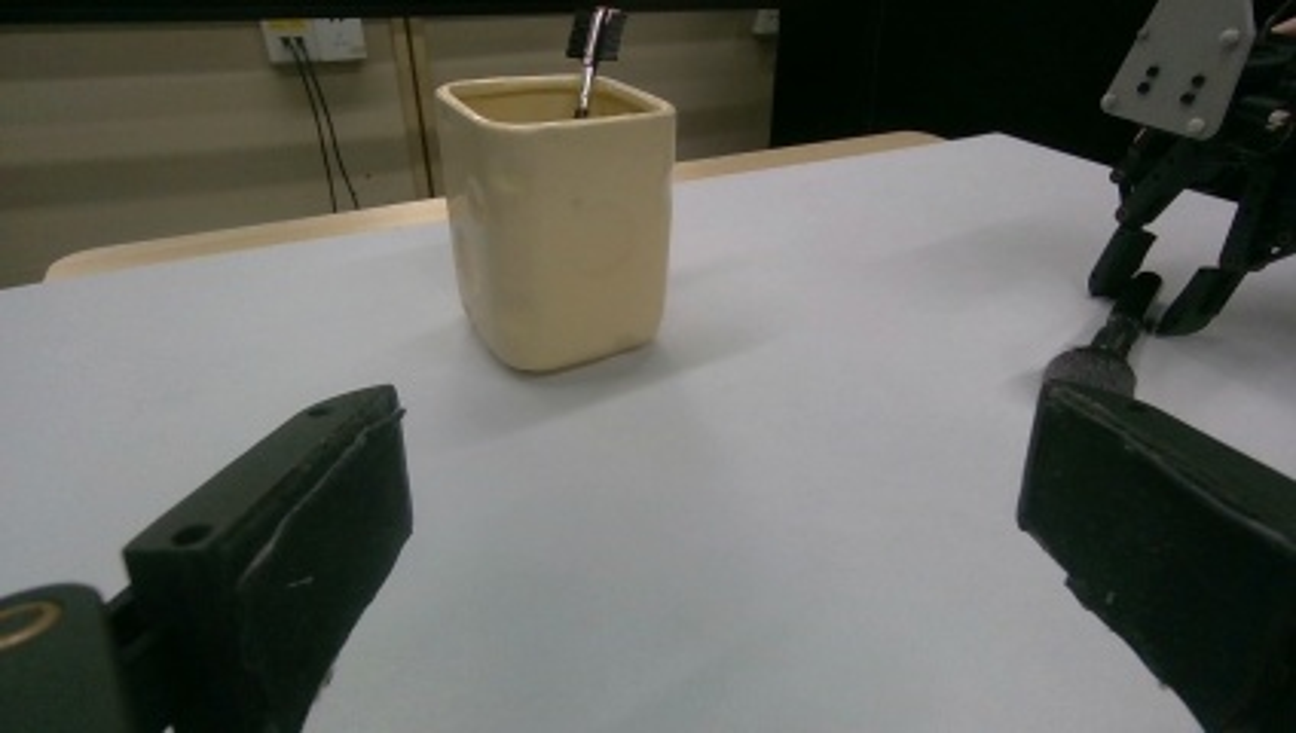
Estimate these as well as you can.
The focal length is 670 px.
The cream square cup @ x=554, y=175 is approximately 0.095 metres in width.
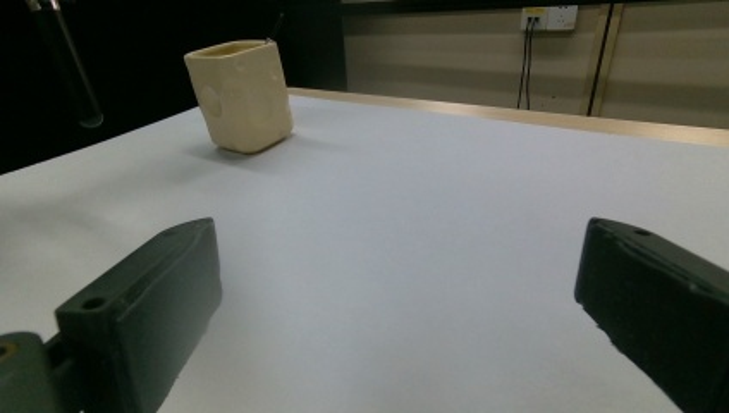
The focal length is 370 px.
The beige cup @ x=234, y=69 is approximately 0.095 metres in width.
